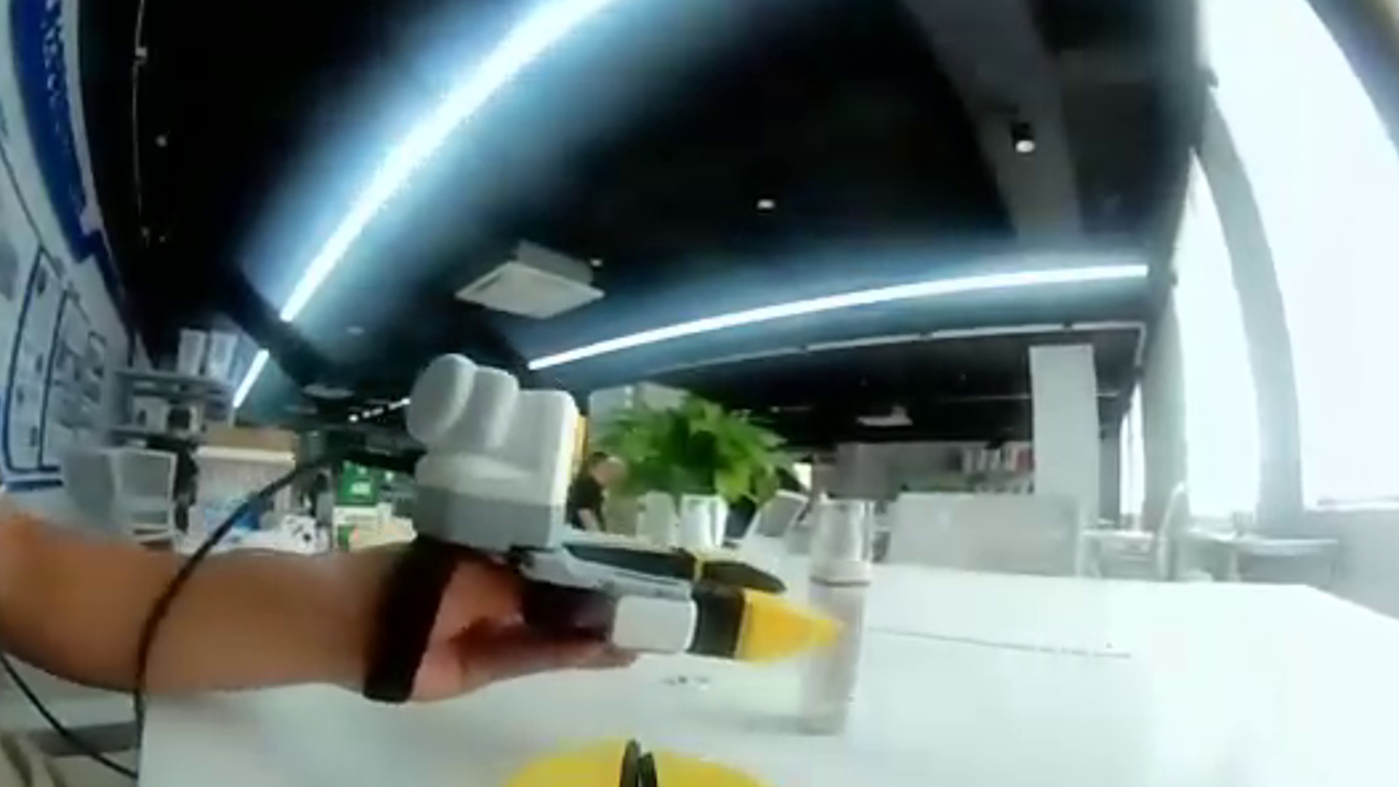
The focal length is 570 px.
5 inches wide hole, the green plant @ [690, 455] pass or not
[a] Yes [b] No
[b]
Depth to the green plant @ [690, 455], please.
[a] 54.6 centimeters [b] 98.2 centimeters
[b]
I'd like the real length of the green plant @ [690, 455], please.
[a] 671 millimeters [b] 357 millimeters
[b]
